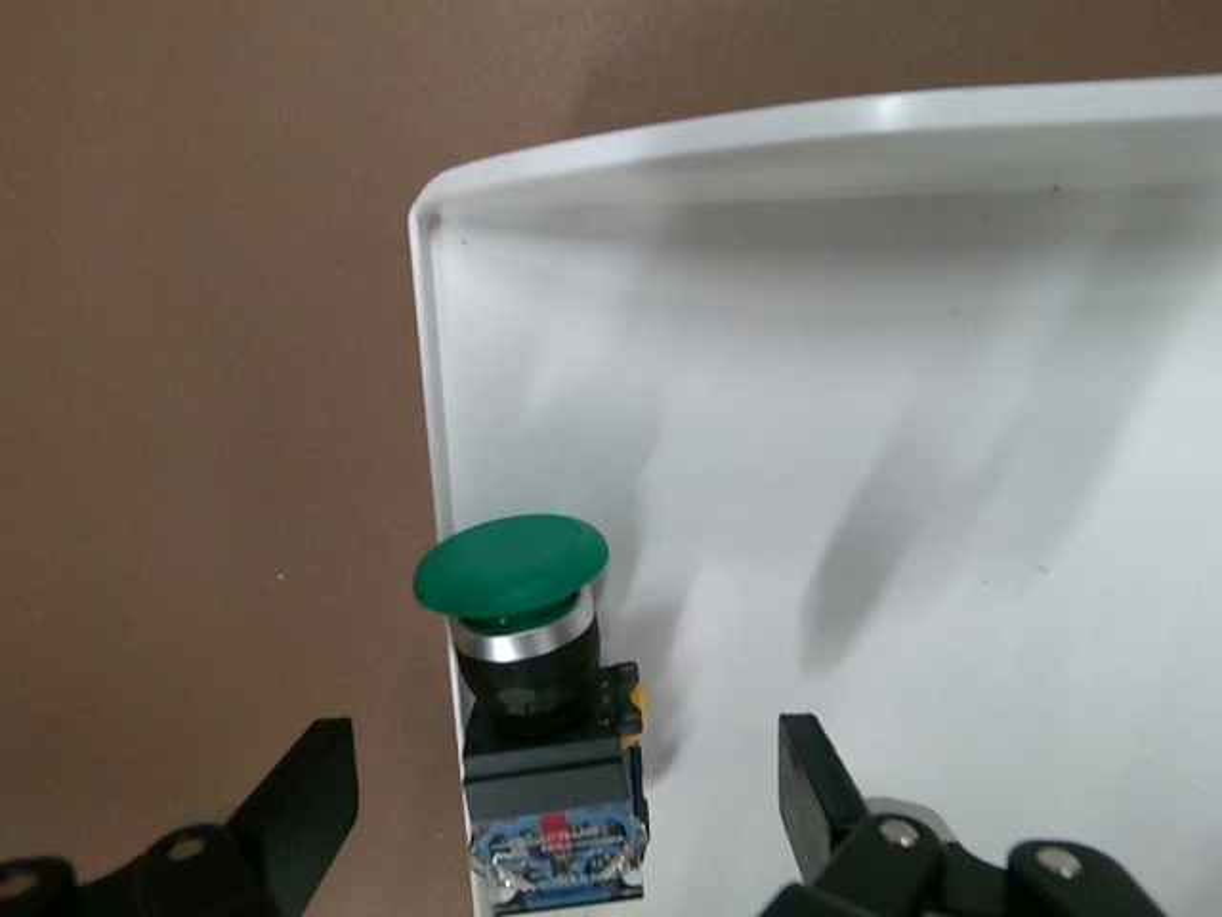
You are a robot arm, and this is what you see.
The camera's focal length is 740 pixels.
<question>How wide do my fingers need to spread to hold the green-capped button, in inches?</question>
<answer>1.5 in.</answer>
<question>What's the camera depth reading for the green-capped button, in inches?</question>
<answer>5.4 in.</answer>
